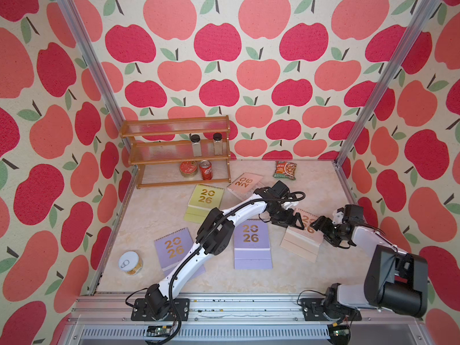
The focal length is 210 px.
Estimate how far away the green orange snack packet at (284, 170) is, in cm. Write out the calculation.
Real size ≈ 11.4 cm
Edges: (274, 168), (295, 171)
Size in the image = √((295 - 274)² + (171 - 168)²) = 21 px
Distance from the camera = focal length × real size / size in the image = 210 × 11.4 / 21 = 114.0 cm
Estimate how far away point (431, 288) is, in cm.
69.5
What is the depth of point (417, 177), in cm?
74.6
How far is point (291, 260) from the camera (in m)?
0.868
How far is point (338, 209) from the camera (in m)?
0.880
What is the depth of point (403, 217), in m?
0.806
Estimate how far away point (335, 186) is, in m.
1.114
